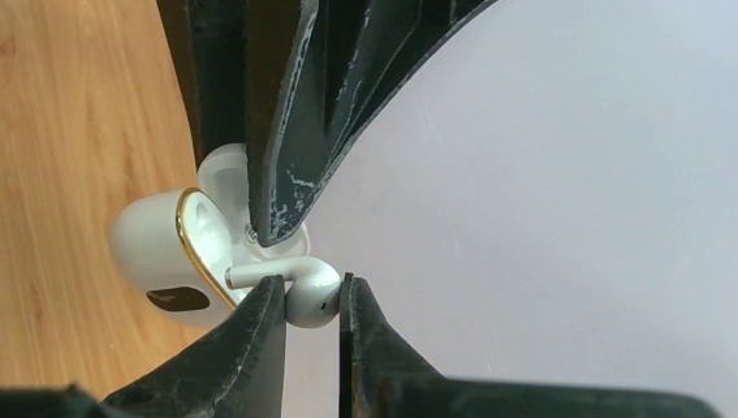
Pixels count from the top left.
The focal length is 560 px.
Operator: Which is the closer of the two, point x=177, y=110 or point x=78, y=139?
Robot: I'd say point x=78, y=139.
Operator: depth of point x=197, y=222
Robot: It's roughly 14.9 centimetres from the lens.
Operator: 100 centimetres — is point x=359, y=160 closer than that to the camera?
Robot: Yes
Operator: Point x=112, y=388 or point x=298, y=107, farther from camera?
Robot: Point x=112, y=388 is further away.
